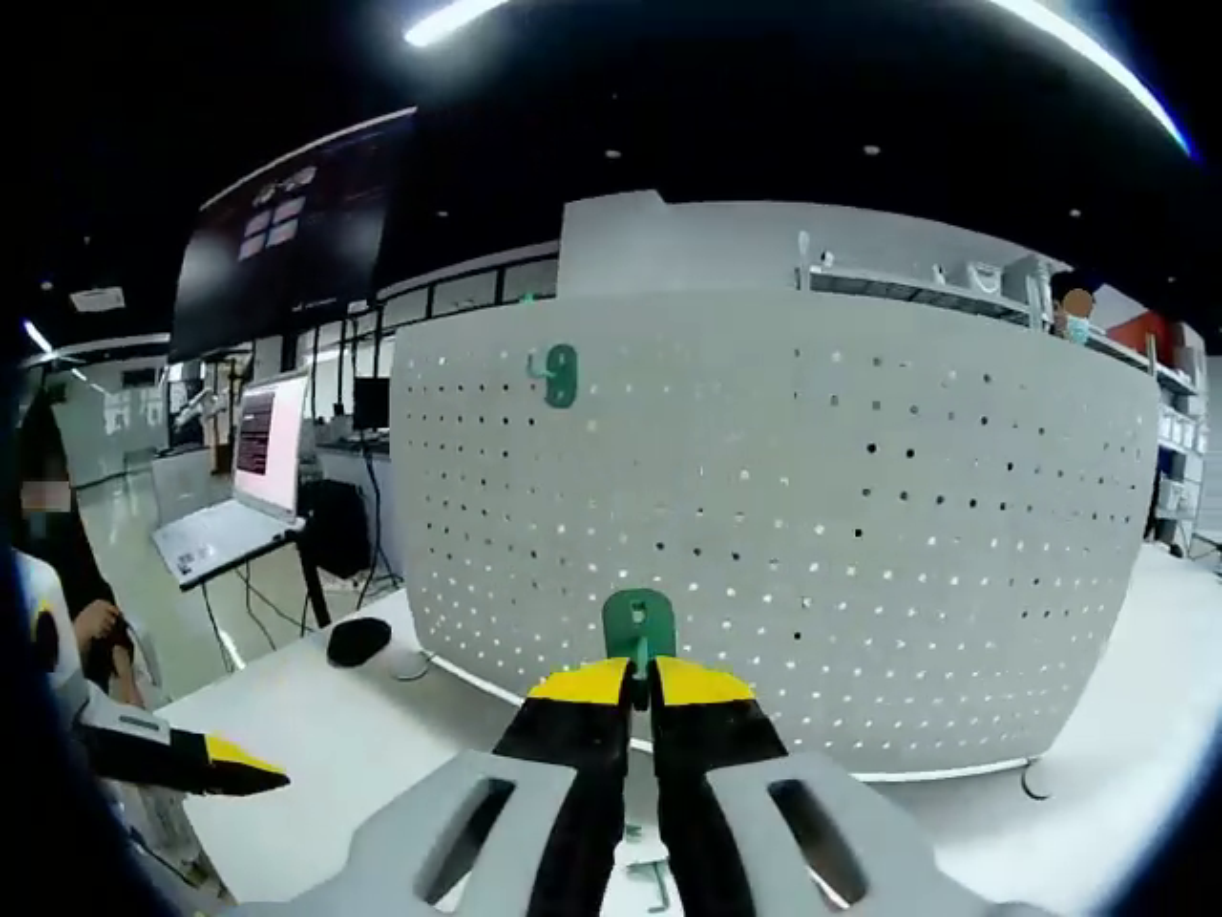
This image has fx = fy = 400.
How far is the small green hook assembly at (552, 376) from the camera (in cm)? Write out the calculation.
Real span ≈ 4.3 cm
Endpoints: (552, 346), (552, 405)
Span in pixels = 405 − 346 = 59 px
Distance from the camera = focal length × real span / span in pixels = 400 × 4.3 / 59 = 29.2 cm
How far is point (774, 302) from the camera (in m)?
0.218
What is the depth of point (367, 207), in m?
0.382
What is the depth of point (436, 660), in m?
0.403
